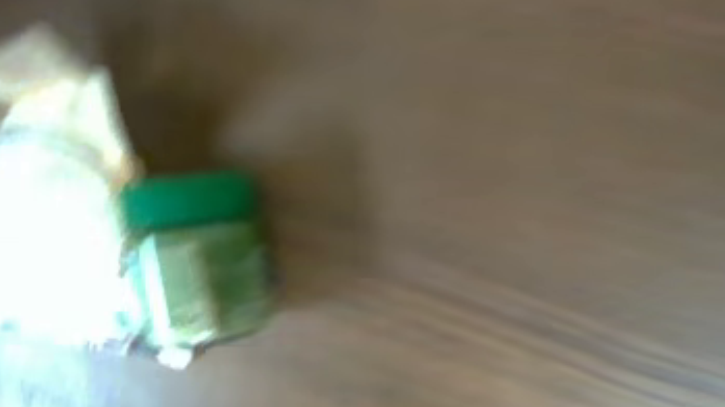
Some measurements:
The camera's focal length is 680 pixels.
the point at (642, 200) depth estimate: 32.3 cm
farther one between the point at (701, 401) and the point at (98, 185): the point at (98, 185)
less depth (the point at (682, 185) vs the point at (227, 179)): the point at (682, 185)
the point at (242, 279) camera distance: 34.8 cm
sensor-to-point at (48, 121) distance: 33.4 cm
